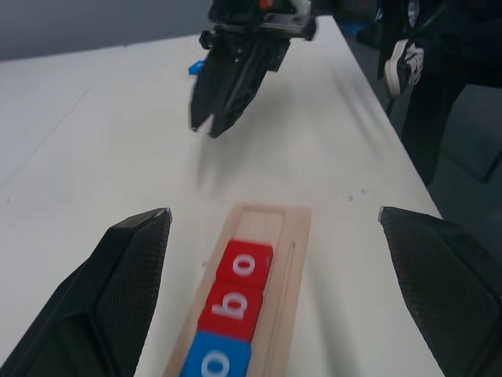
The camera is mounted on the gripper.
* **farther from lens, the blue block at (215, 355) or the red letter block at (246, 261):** the red letter block
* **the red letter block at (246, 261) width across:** 28 millimetres
